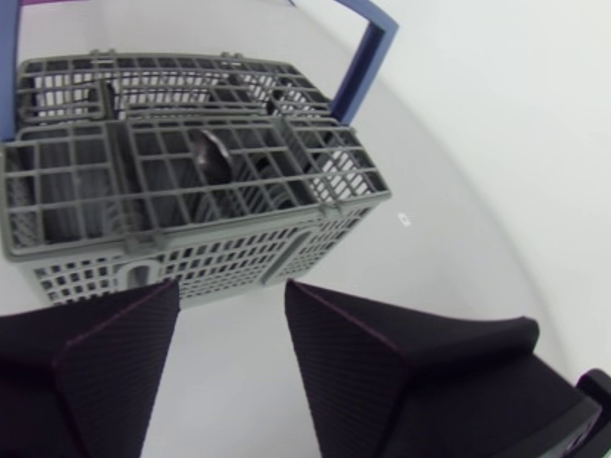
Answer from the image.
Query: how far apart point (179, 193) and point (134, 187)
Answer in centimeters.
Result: 2.3 centimeters
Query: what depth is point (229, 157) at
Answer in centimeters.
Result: 16.2 centimeters
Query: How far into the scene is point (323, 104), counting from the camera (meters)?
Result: 0.236 meters
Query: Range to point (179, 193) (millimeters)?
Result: 139 millimeters
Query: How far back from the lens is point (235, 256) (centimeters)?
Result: 18.6 centimeters
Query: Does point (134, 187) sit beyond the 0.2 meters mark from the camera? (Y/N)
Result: N
